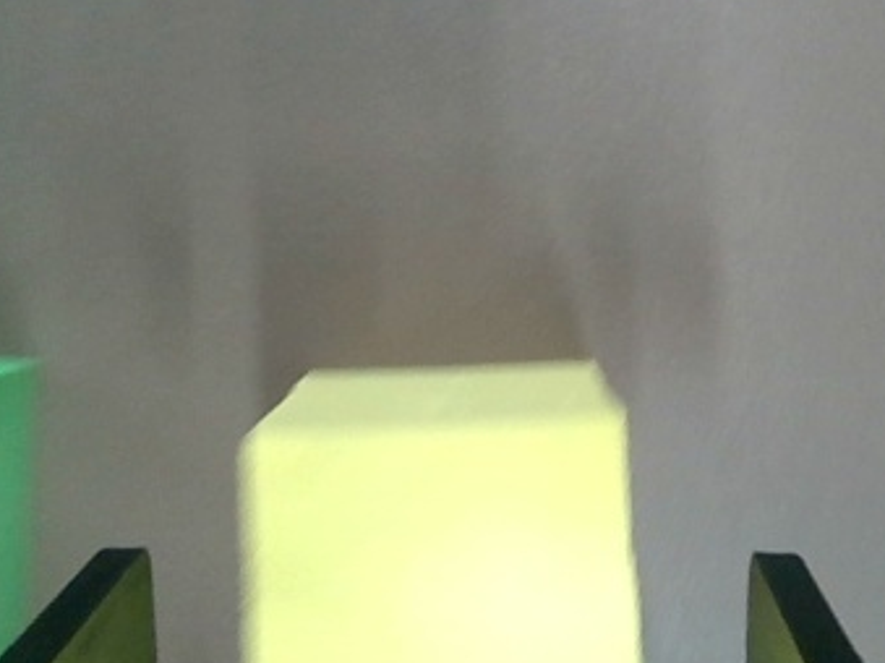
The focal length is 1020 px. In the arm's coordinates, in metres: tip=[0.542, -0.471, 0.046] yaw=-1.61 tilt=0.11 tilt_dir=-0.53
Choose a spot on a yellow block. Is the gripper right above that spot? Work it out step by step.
Yellow block: pixel (439, 583)
Where the gripper would land: (451, 610)
Error right in the image ~ -0.001 m
Error up in the image ~ 0.007 m
Image right, in the arm's axes = (cos(yaw), sin(yaw)) = (cos(-1.61), sin(-1.61)) = (-0.039, -0.999)
Image up, in the arm's axes = (-sin(yaw), cos(yaw)) = (0.999, -0.039)
Move = error right * image right + error up * image up = -0.001 * (-0.039, -0.999) + 0.007 * (0.999, -0.039) = (0.007, 0.001) m
New position = tip + move = (0.542, -0.471) + (0.007, 0.001) = (0.549, -0.470) m
Length of the move = sqrt(0.007**2 + 0.001**2) = 0.007 m
Lined up (within 0.02 m)? 0.007 < 0.02, so yes
